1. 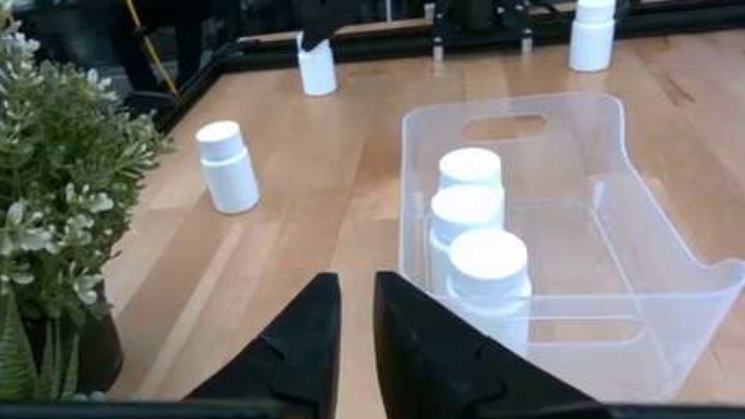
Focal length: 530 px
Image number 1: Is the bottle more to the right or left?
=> left
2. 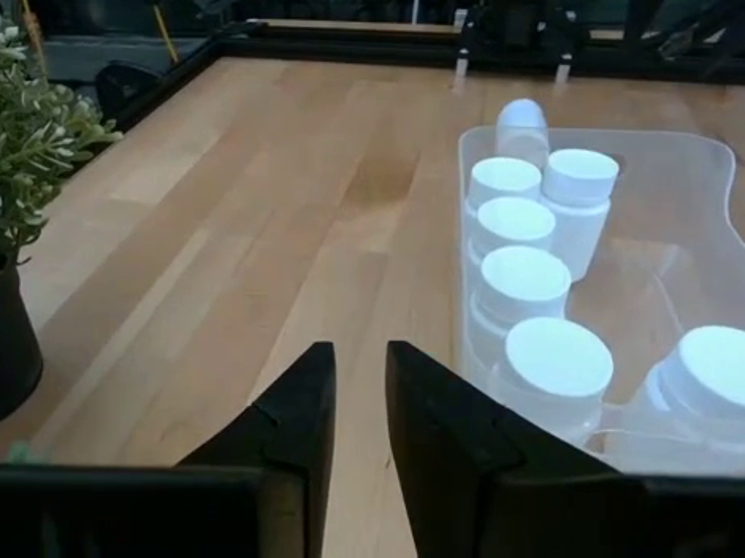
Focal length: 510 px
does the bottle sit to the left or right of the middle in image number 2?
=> right
